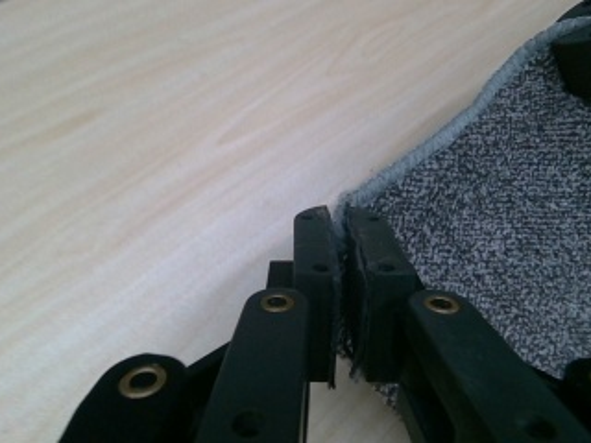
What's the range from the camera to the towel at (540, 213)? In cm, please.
12.0 centimetres
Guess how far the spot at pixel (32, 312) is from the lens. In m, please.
0.158 metres
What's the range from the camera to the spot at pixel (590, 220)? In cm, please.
12.2 centimetres
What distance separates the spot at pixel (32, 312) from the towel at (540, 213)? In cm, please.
18.5 centimetres
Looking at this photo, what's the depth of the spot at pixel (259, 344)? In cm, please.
6.2 centimetres
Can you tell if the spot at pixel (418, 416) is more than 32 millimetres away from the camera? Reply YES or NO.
YES
